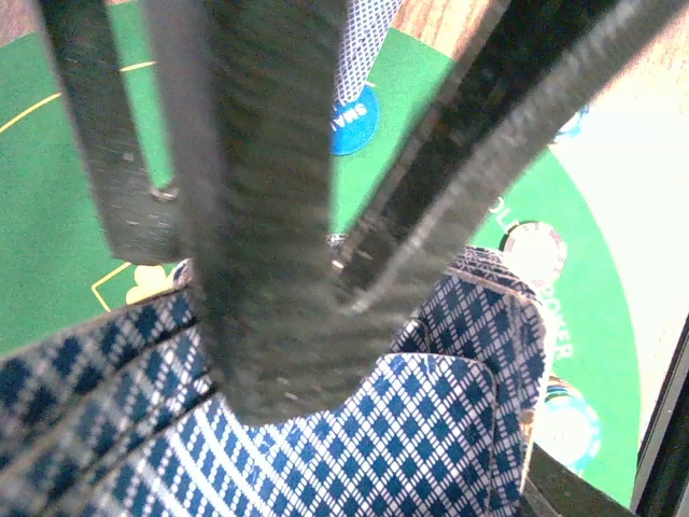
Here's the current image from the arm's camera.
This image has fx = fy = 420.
Q: Measure how far the point at 500,355 and the point at 398,423 are from each other. Measure in millimeters.
A: 21 mm
Q: Measure how far the point at 376,128 and the point at 658,121 are from each other.
A. 88 mm
B. 180 mm
A: B.
Q: Measure how far the point at 656,46 and the point at 61,228 are from each other.
A. 240 mm
B. 578 mm
C. 897 mm
D. 373 mm
A: D.
Q: From this vantage point, how far off is the point at 658,121?
A. 262 mm
B. 176 mm
A: A.
Q: Guess how far the point at 398,423 is from the lens.
A. 72 mm
B. 49 mm
A: A.
Q: What's the z-distance of the point at 376,128 from the camera?
A. 132 mm
B. 828 mm
C. 244 mm
D. 449 mm
A: C.
Q: If I'm looking through this camera, how far away is the point at 61,228?
A. 135 mm
B. 691 mm
C. 401 mm
D. 233 mm
A: D.
Q: What's the range from the camera to the point at 500,355?
A. 110 mm
B. 67 mm
C. 41 mm
A: B.
